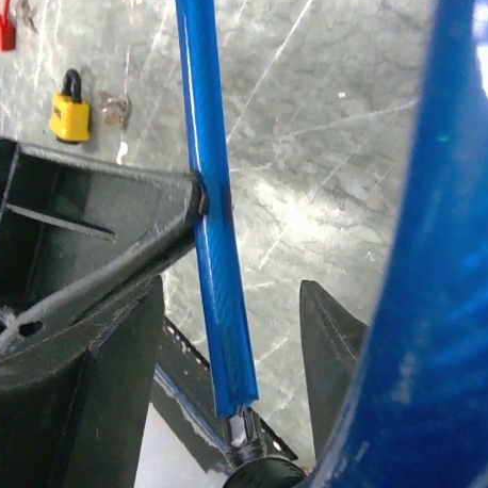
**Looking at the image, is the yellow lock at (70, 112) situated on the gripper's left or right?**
left

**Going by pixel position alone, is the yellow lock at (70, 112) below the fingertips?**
no

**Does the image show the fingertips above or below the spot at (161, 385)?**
above

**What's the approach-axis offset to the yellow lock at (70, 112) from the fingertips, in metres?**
0.283

